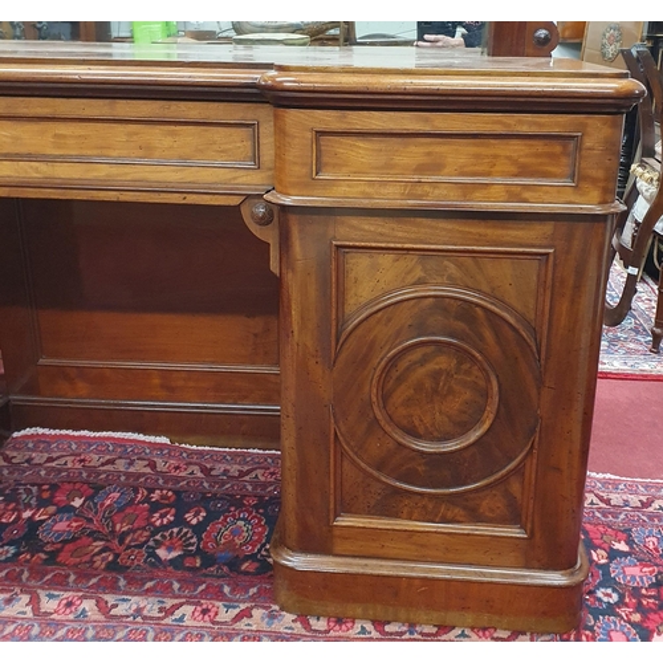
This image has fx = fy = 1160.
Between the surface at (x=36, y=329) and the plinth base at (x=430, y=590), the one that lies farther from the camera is the surface at (x=36, y=329).
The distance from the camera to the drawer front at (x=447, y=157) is 1.8 m.
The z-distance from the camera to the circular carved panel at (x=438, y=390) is 1.9 m.
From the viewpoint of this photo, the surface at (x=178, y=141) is 1.8 m away.
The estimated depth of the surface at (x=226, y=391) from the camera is 2.6 m.
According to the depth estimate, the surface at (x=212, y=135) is 1.8 m from the camera.
